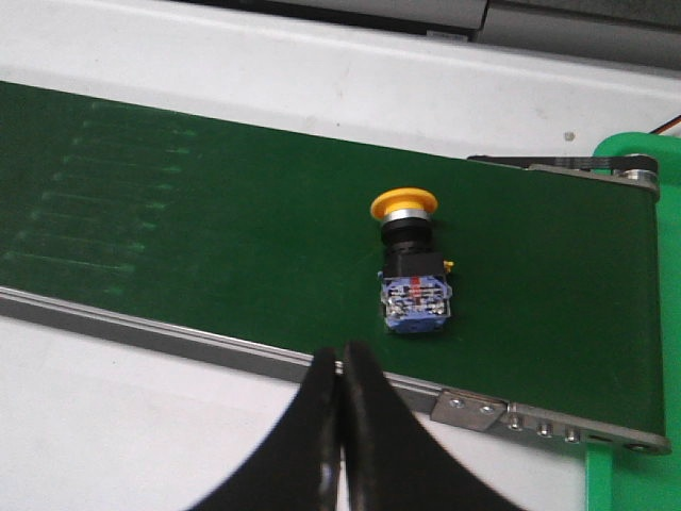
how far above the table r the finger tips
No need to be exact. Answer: 23 centimetres.
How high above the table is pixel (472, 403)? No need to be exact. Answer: 7 centimetres.
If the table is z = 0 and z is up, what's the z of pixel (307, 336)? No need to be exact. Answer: 7 centimetres.
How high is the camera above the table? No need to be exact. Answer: 35 centimetres.
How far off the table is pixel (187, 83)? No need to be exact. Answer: 0 centimetres.
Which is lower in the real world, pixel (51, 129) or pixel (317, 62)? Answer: Pixel (317, 62).
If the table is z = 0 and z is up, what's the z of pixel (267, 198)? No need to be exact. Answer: 7 centimetres.
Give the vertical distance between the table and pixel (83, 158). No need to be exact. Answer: 7 centimetres.
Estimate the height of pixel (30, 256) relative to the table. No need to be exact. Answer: 7 centimetres.
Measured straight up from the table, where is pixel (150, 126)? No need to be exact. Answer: 8 centimetres.
